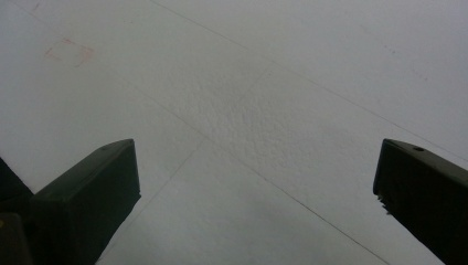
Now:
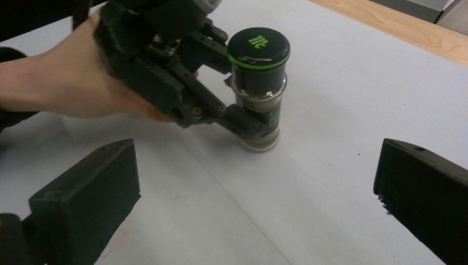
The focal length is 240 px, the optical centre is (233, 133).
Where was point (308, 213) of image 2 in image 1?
[238, 12]
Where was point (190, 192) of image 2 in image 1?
[142, 17]
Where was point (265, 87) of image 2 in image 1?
out of view
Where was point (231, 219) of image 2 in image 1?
[179, 25]
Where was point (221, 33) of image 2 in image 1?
out of view
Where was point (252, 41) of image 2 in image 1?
out of view
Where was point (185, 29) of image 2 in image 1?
out of view
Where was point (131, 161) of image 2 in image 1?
on the gripper
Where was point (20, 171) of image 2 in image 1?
out of view
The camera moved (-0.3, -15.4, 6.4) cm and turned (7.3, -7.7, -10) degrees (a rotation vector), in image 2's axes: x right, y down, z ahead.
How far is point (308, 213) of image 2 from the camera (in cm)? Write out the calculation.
In image 1: (238, 12)
Lens distortion: small
Corrected for the turn = (238, 12) rotated by (-7.3, 7.7, 10) degrees = (287, 52)
Disparity in y = 52 − 213 = -161 px
Pixels from centre = 52 − 133 = -81 px
Depth = (focal length × move down − pixels from centre × move ahead) / disparity = (240 × (-15.4) − (-81) × 6.4) / (-161) = (-3696 − (-518.4)) / (-161) = -3177.6 / (-161) = 19.7 cm
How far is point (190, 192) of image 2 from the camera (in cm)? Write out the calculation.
In image 1: (142, 17)
Lens distortion: small
Corrected for the turn = (142, 17) rotated by (-7.3, 7.7, 10) degrees = (198, 46)
Disparity in y = 46 − 192 = -146 px
Pixels from centre = 46 − 133 = -87 px
Depth = (focal length × move down − pixels from centre × move ahead) / disparity = (240 × (-15.4) − (-87) × 6.4) / (-146) = (-3696 − (-556.8)) / (-146) = -3139.2 / (-146) = 21.5 cm
